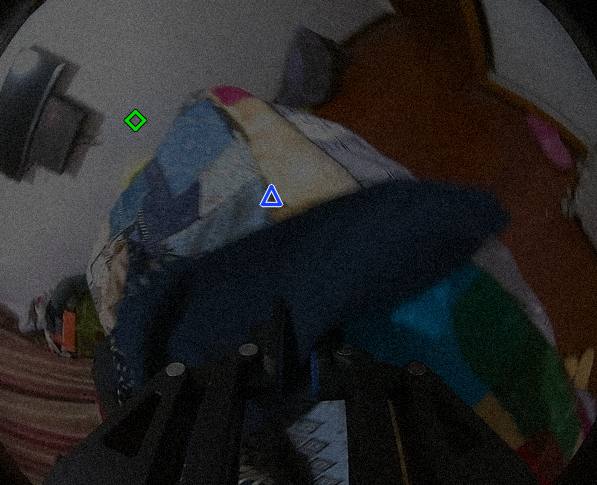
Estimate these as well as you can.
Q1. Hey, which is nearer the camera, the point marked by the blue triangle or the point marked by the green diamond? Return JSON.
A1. {"answer": "point marked by the blue triangle"}

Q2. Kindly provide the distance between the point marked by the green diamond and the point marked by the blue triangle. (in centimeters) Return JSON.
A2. {"answer_cm": 118}

